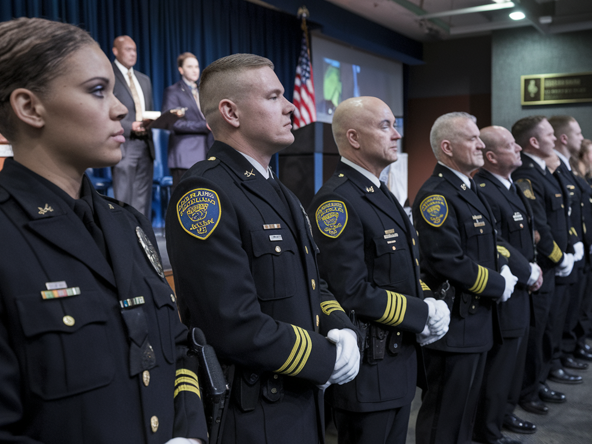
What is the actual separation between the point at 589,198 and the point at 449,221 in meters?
2.48

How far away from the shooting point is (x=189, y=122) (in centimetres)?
427

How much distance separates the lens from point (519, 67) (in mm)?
8995

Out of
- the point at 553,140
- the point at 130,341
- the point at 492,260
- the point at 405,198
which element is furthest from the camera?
the point at 405,198

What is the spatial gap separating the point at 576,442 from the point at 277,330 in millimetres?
2405

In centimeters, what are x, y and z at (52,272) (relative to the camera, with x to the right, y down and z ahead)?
(-36, 7, 82)

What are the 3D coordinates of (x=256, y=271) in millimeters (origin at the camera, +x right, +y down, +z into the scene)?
(-94, 118, 1343)

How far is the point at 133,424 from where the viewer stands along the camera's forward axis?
877 mm

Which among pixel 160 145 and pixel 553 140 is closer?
pixel 553 140

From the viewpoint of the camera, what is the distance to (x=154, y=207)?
654 centimetres

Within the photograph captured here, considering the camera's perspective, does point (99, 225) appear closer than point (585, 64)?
Yes

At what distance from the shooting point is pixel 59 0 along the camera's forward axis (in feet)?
17.7

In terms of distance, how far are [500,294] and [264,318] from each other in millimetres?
1527

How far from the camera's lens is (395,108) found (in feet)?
34.7

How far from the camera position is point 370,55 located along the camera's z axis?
984 centimetres

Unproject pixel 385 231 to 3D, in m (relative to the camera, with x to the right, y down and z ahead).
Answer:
(0.31, 0.03, 1.94)

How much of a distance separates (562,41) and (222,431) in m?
9.19

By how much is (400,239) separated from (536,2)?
714cm

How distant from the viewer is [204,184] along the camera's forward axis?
1.31 metres

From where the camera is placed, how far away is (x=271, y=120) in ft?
4.75

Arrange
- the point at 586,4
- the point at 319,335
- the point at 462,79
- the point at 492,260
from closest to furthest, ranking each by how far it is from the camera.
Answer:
the point at 319,335 < the point at 492,260 < the point at 586,4 < the point at 462,79

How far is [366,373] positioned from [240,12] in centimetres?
665
